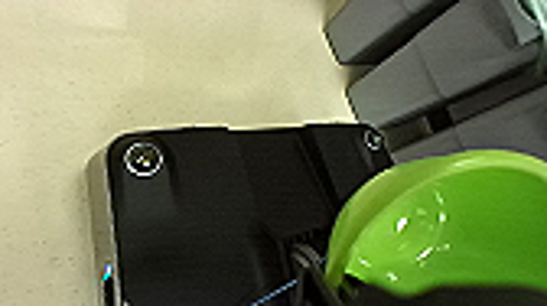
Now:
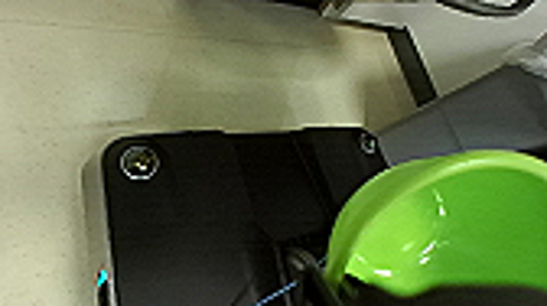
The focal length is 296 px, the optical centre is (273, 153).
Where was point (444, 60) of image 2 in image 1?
hidden
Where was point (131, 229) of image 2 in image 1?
[136, 225]
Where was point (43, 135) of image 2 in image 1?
[46, 132]
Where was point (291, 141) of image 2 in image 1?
[294, 138]
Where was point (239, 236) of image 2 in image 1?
[243, 232]
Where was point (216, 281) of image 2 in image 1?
[221, 277]
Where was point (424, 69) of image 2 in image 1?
hidden
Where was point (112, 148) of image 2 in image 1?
[115, 144]
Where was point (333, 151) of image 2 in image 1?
[336, 147]
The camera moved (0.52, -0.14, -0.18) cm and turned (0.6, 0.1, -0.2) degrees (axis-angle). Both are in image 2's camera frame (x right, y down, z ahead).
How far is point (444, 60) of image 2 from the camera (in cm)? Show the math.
In image 1: hidden, so can't triangulate
Depth by eye ≈ 151.7 cm
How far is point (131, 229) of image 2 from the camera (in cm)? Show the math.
In image 1: (136, 225)
Lens distortion: small
Without the rotation = (136, 225) rotated by (-0.6, -0.1, 0.2) degrees = (135, 228)
Shift in x = 135 - 131 = 4 px, too small to triangulate
Depth by eye ≈ 42.4 cm
